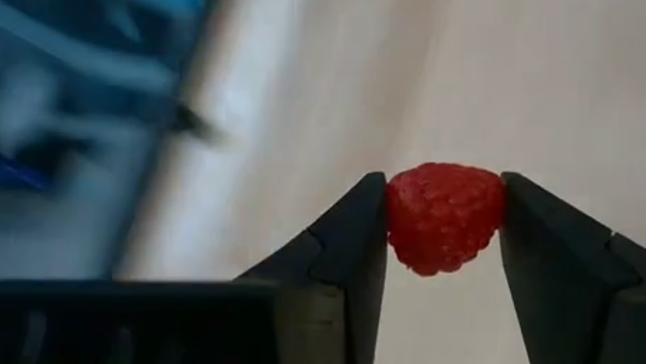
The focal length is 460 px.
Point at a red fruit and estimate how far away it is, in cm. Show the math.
Location: (446, 196)
Edges: (445, 164), (445, 270)
Size in pixels = 270 − 164 = 106 px
True size ≈ 2.2 cm
Depth = focal length × true size ÷ size in pixels = 460 × 2.2 ÷ 106 = 9.5 cm
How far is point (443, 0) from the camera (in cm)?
28.3
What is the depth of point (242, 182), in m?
0.327
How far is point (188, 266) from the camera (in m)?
0.332
